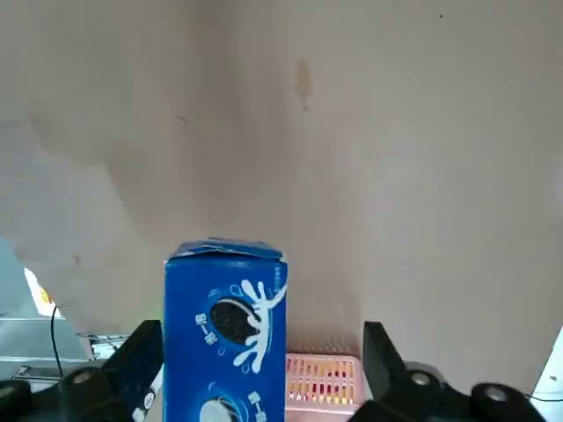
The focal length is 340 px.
Question: Which one is more distant from the lens: point x=402, y=50 or point x=190, y=247?
Answer: point x=402, y=50

Question: What depth does the camera see point x=480, y=371 at?
Answer: I'd estimate 80.2 centimetres.

Question: Could you estimate how far point x=127, y=192 is from the camera?
Answer: About 65.3 centimetres.

Question: Point x=261, y=338 closer than point x=479, y=361? Write 1 for yes and 0 for no.
Answer: 1

Question: What's the camera's distance to point x=18, y=183?
Answer: Maybe 67.7 centimetres.

